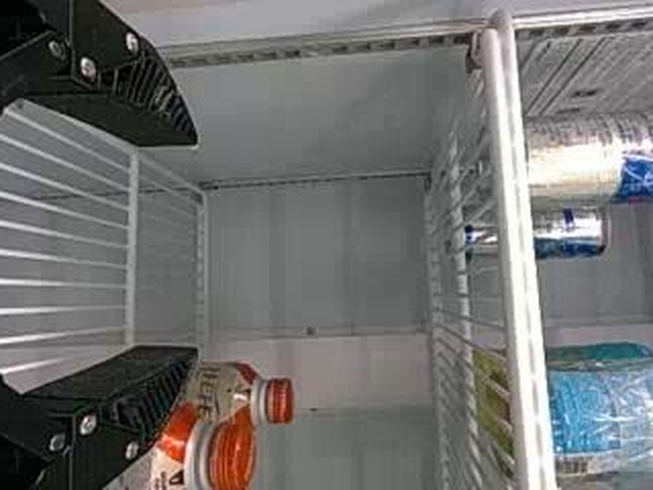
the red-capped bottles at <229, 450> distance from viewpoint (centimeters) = 26.4
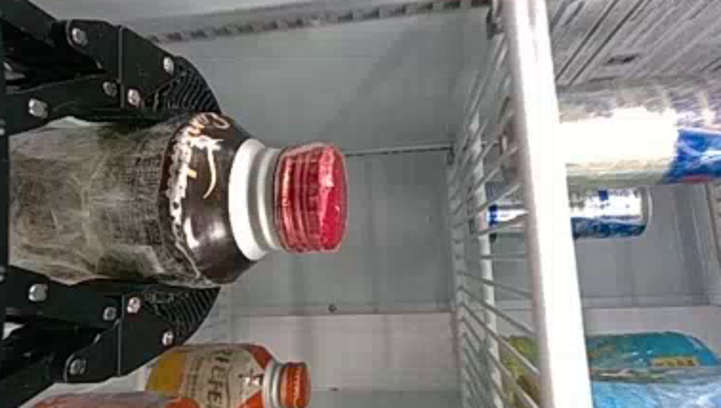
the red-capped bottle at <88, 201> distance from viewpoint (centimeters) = 13.6
